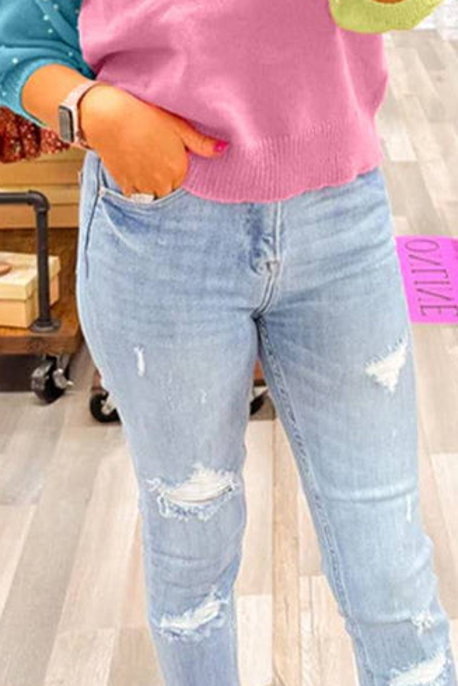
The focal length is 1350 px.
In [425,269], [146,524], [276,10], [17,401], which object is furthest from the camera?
[425,269]

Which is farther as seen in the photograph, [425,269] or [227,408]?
[425,269]

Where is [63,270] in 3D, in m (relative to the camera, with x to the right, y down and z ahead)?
(-0.38, -0.17, 3.11)

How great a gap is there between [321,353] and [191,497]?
197 millimetres

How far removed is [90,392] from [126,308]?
1.60 metres

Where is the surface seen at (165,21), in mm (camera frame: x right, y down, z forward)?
(-52, -260, 1073)

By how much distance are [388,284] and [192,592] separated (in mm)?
369

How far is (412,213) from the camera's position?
152 inches

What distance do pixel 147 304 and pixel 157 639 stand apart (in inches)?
15.7

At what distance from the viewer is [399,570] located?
125cm

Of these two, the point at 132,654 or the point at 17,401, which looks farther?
the point at 17,401

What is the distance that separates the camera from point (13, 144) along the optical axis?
9.74 ft

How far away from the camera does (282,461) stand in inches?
99.9

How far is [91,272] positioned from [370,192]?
0.26m

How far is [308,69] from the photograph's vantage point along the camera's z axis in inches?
43.8

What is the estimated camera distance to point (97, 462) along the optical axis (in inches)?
100

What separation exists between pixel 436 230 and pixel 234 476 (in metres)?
2.51

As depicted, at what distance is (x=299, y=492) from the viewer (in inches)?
95.0

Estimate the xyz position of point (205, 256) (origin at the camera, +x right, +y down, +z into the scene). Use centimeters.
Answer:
(-2, -7, 116)

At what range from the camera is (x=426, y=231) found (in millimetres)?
3709

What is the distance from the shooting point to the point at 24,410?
109 inches

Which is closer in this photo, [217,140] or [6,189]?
[217,140]

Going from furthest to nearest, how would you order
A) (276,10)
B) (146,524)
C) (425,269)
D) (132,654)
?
(425,269) > (132,654) > (146,524) > (276,10)
